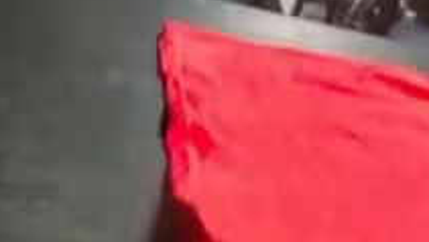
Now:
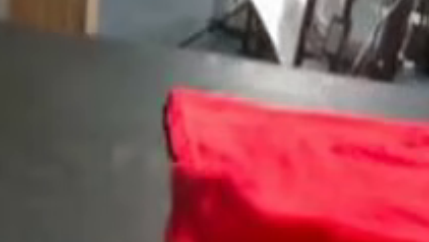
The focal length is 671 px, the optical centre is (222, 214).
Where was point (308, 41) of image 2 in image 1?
out of view
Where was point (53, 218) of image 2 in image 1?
[56, 123]
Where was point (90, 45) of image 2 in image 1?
out of view
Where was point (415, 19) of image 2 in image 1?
out of view
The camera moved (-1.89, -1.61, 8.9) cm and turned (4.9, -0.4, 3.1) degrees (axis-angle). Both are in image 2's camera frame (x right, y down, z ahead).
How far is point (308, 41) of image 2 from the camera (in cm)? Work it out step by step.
Same point in image 1: out of view, so can't triangulate
Depth by eye ≈ 339.3 cm
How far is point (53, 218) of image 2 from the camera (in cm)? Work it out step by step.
Same point in image 1: (56, 123)
Lens distortion: small
Corrected for the turn = (56, 123) rotated by (-4.9, 0.4, -3.1) degrees = (59, 190)
Disparity in y = 190 − 218 = -28 px
Pixels from centre = 190 − 214 = -24 px
Depth = (focal length × move down − pixels from centre × move ahead) / disparity = (671 × (-1.61) − (-24) × 8.9) / (-28) = (-1080.31 − (-213.6)) / (-28) = -866.71 / (-28) = 31.0 cm
